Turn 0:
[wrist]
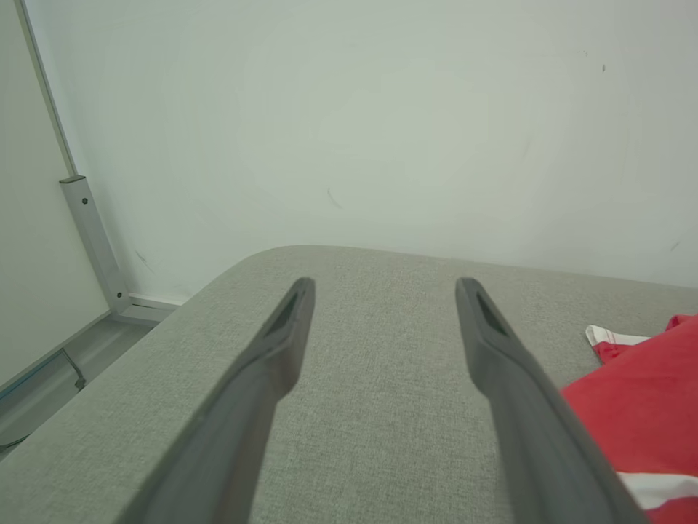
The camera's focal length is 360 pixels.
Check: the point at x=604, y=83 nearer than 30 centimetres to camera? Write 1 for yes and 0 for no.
0
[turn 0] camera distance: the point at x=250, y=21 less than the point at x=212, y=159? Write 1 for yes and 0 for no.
1
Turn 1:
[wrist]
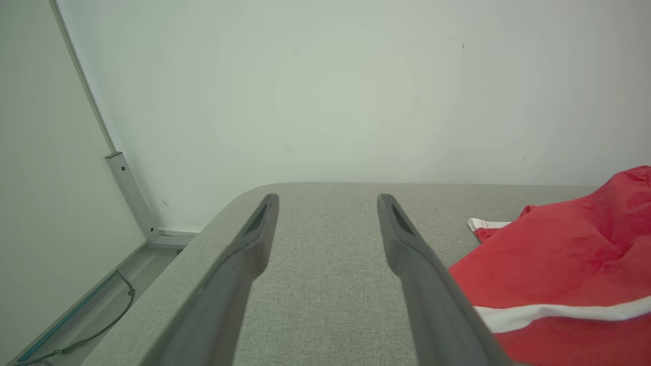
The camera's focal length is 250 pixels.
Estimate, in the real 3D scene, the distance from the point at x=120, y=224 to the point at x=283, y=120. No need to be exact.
55 centimetres
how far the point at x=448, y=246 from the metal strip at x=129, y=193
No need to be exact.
80 centimetres
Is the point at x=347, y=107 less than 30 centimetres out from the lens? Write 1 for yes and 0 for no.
0
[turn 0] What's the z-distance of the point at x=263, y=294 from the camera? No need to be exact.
37 centimetres
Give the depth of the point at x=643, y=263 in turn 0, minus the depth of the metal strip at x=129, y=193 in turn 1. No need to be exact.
-18 centimetres
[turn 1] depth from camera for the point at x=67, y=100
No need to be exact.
54 centimetres
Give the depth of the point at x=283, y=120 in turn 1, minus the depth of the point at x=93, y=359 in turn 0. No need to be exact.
-19 centimetres
